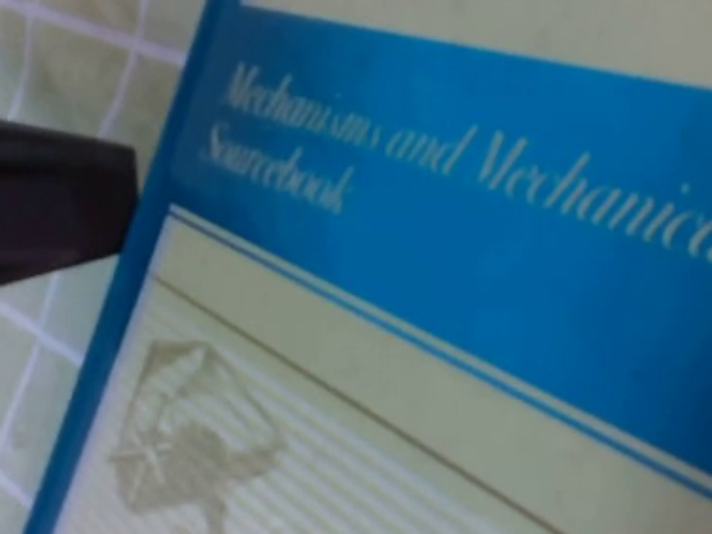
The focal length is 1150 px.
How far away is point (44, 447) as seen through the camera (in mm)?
278

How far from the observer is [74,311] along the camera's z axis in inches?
11.03

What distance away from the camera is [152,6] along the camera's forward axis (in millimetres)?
284

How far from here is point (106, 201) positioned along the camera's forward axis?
0.253 meters

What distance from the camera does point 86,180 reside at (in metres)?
0.252

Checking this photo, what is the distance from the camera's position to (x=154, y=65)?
0.279 metres

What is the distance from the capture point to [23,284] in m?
0.298

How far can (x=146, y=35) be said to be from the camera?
284mm
